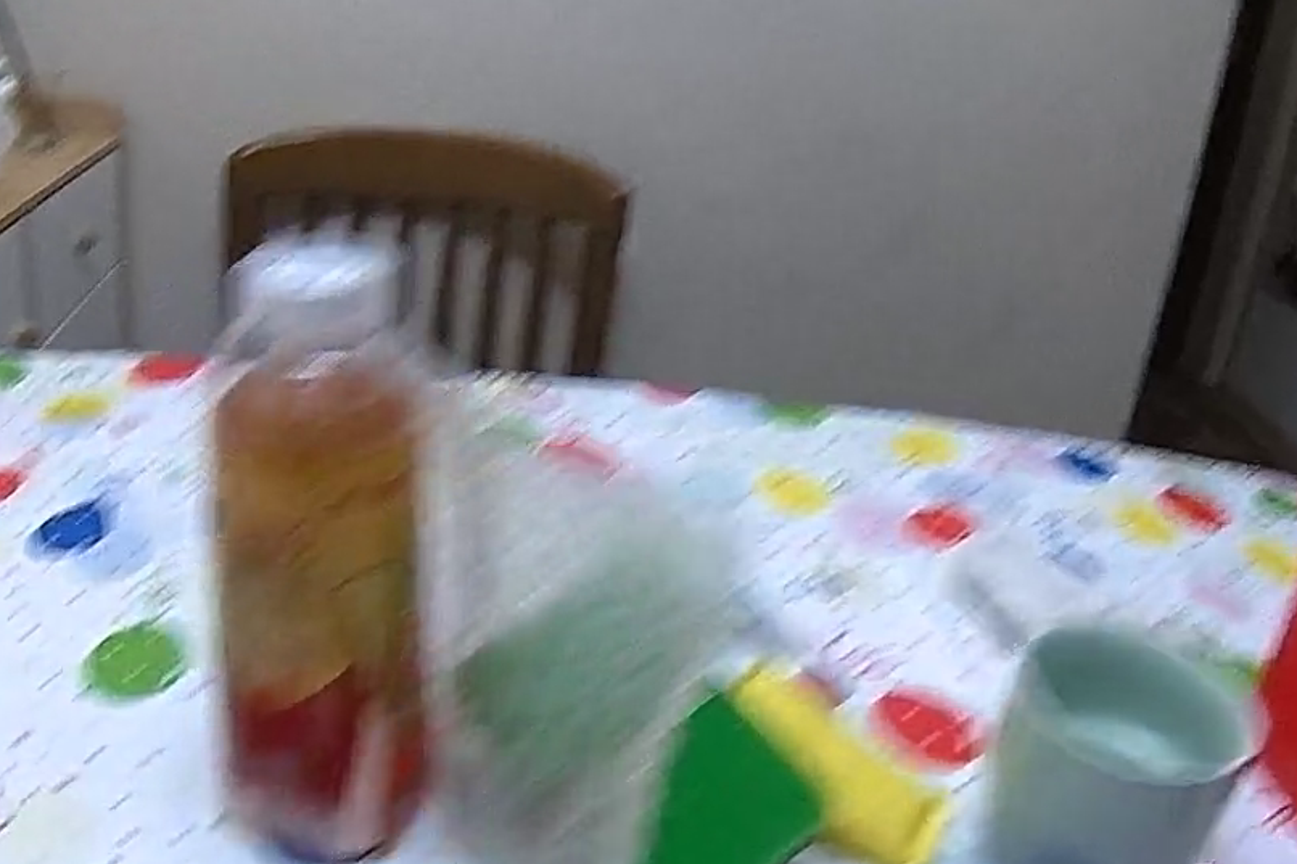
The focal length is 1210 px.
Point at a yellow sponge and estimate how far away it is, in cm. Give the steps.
Position in the image: (885, 816)
Opposite edges: (730, 688), (932, 857)
Apparent size = √((932 - 730)² + (857 - 688)²) = 263 px
True size ≈ 9.1 cm
Distance = focal length · true size / apparent size = 1210 · 9.1 / 263 = 41.9 cm
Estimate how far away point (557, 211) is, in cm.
119.5
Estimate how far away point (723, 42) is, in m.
1.22
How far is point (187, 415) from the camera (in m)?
0.60
